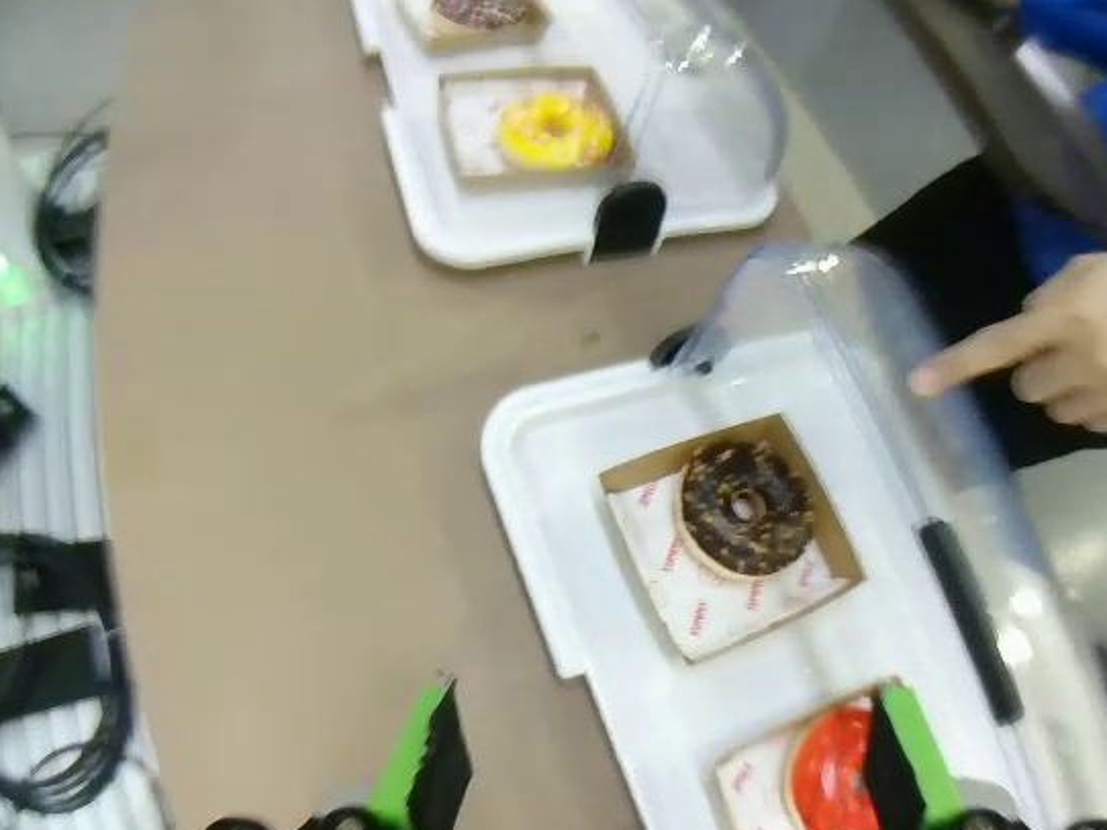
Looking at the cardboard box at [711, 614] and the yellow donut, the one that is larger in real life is the cardboard box.
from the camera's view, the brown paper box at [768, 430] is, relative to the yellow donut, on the right.
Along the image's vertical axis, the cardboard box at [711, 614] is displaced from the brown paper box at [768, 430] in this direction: down.
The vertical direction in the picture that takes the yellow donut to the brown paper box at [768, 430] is down.
